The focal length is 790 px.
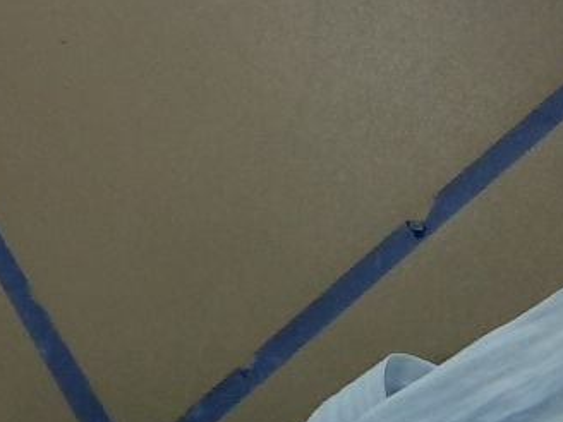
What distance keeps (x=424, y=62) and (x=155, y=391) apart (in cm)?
15.3

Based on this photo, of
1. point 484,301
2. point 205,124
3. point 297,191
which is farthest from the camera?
point 205,124

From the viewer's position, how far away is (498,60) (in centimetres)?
28.1

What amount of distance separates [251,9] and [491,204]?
13.9cm

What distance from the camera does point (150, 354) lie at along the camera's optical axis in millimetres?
281

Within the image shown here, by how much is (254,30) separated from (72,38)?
9.1 cm

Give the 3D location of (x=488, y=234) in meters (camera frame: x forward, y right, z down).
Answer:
(0.254, 0.067, 0.007)

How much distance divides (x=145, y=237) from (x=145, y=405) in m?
0.064

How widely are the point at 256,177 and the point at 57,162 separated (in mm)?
93

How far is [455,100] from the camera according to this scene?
11.05 inches

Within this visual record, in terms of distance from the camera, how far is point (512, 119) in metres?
0.270

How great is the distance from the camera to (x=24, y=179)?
13.30 inches

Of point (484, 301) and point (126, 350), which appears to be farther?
point (126, 350)

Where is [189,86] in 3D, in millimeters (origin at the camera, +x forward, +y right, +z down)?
(328, -38, -51)

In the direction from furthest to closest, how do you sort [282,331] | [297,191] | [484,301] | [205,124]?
[205,124] > [297,191] > [282,331] > [484,301]

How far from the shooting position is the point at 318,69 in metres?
0.308

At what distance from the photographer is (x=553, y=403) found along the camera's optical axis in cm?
22.4

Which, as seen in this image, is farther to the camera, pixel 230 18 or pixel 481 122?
pixel 230 18

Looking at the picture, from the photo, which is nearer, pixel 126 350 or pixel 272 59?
pixel 126 350

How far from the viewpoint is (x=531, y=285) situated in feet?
0.794

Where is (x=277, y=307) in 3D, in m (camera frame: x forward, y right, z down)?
(0.271, -0.001, 0.033)

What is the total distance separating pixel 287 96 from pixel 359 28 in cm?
3.9

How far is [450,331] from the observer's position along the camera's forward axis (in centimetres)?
24.4
